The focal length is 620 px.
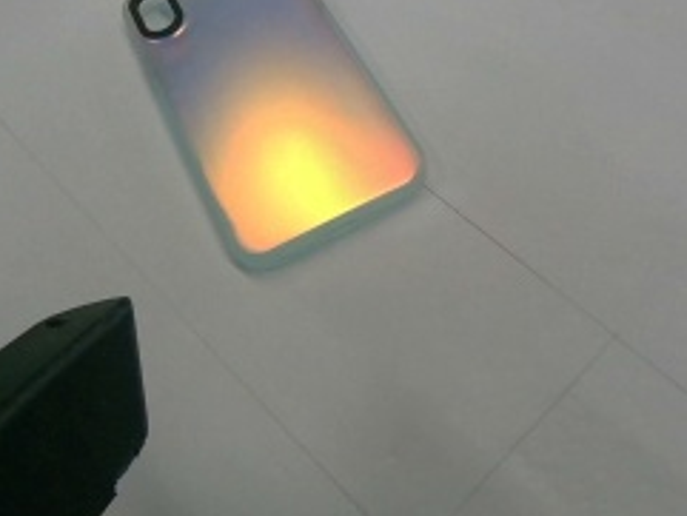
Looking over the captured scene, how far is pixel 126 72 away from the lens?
267 mm

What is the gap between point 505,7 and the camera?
253 millimetres

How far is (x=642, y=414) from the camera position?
17.7 cm

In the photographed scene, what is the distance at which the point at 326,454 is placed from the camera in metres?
0.188

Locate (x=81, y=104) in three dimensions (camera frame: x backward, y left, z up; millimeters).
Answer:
(-263, 106, 62)

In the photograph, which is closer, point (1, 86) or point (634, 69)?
point (634, 69)

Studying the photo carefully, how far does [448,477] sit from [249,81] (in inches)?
6.54

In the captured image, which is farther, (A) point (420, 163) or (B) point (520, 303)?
(A) point (420, 163)

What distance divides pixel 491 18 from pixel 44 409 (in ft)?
0.769

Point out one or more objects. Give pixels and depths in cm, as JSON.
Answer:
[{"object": "phone case", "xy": [272, 109], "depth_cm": 24.2}]

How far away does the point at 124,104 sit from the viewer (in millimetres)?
260

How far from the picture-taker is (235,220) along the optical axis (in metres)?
0.226

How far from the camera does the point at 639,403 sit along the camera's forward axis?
17.9 cm

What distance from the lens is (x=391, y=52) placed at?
0.826ft

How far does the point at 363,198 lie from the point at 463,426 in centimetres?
8.6

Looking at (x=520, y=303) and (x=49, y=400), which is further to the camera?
(x=520, y=303)

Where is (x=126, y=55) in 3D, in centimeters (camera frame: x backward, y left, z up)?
(-27.2, 9.0, 8.5)
